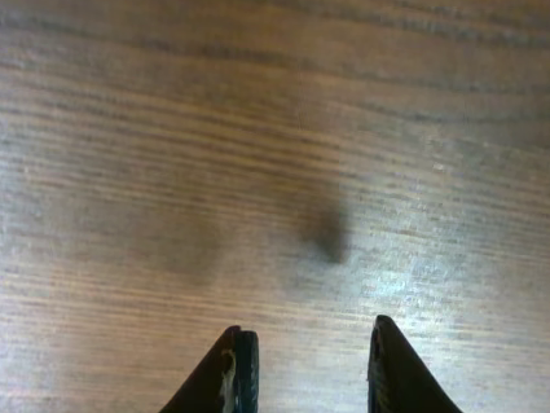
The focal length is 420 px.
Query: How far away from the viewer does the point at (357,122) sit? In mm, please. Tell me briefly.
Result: About 85 millimetres from the camera.
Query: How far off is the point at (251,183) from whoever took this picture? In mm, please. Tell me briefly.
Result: The depth is 92 millimetres.
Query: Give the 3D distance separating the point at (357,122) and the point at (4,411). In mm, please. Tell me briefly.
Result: ~131 millimetres
